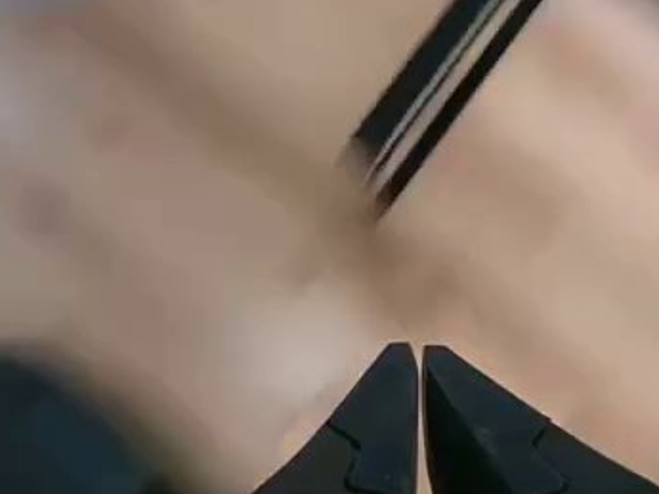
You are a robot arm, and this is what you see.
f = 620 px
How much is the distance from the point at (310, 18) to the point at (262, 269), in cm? 15.7 centimeters
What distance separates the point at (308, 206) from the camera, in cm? 38.1 centimeters
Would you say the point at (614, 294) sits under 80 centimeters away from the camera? yes
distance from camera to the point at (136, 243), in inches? 15.2 inches
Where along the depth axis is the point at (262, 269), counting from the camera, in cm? 38.1 centimeters
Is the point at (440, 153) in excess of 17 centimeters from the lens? yes
